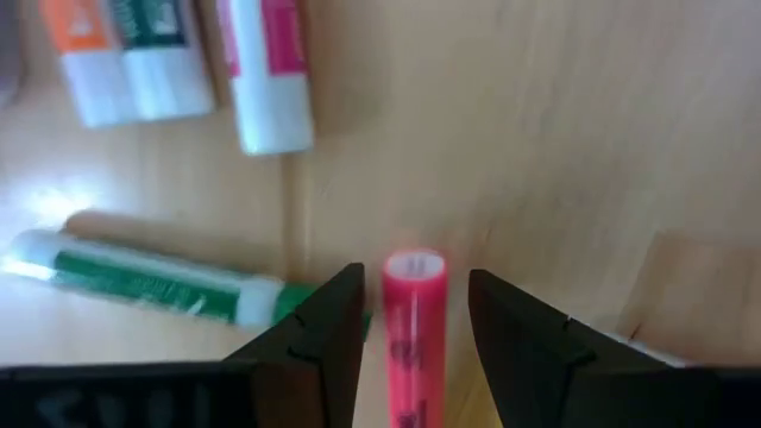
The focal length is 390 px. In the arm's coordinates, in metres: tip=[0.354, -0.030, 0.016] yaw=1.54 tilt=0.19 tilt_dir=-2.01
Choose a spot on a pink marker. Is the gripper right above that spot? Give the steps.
Pink marker: at (414, 327)
Where the gripper would land: (419, 284)
Error right in the image ≈ -0.001 m
Error up in the image ≈ -0.011 m
Image right, in the arm's axes = (cos(yaw), sin(yaw)) = (cos(1.54), sin(1.54)) = (0.031, 1.000)
Image up, in the arm's axes = (-sin(yaw), cos(yaw)) = (-1.000, 0.031)
Move = error right · image right + error up · image up = -0.001 · (0.031, 1.000) + (-0.011) · (-1.000, 0.031) = (0.011, -0.001) m
Goal = tip + move = (0.354, -0.030) + (0.011, -0.001) = (0.365, -0.031) m
Length of the move = √(0.011² + (-0.001)²) = 0.011 m
Lined up (within 0.02 m)? 0.011 < 0.02, so yes
